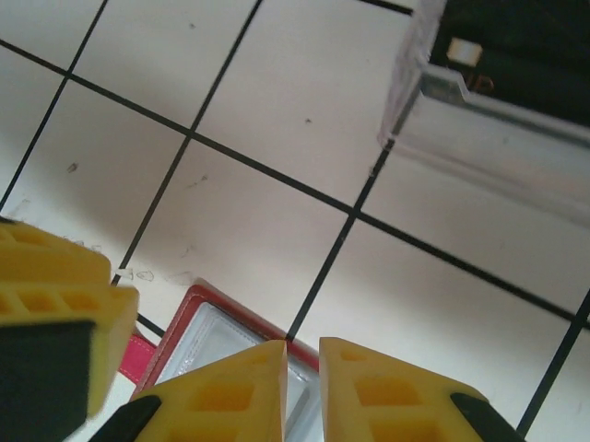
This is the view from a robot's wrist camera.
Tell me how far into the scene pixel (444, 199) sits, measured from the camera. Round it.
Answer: 16 cm
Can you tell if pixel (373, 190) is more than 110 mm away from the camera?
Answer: yes
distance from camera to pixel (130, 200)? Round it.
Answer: 20 cm
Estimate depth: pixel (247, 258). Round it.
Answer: 18 cm
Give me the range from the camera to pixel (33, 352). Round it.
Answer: 8 cm
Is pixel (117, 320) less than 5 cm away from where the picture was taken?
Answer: no
